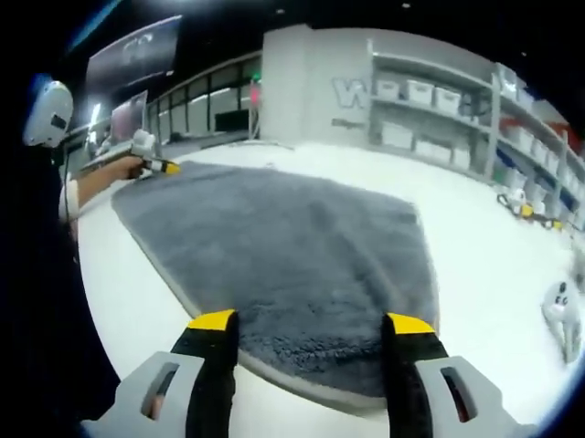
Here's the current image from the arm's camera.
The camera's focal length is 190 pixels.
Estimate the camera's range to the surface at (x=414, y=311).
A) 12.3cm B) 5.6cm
A
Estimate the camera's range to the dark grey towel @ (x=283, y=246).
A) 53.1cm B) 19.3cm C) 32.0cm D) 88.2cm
B
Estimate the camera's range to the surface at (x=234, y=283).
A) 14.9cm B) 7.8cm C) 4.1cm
A
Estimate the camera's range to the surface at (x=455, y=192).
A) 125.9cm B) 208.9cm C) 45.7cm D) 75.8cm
C
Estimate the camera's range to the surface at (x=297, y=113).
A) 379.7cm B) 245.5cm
B
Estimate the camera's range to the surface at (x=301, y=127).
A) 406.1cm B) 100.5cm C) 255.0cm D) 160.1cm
C
